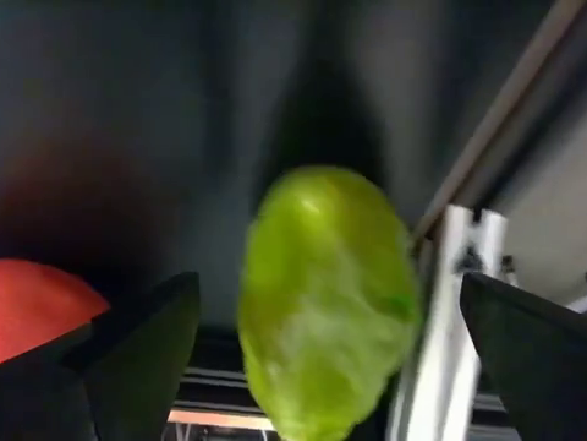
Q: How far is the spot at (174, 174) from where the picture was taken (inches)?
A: Approximately 4.7 in
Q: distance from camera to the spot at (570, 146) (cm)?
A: Approximately 10.5 cm
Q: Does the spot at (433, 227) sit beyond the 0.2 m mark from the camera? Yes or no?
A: No
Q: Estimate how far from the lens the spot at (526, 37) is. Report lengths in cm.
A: Approximately 8.5 cm
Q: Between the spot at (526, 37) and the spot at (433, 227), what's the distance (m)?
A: Approximately 0.064 m
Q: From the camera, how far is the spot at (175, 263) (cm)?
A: Approximately 15.5 cm
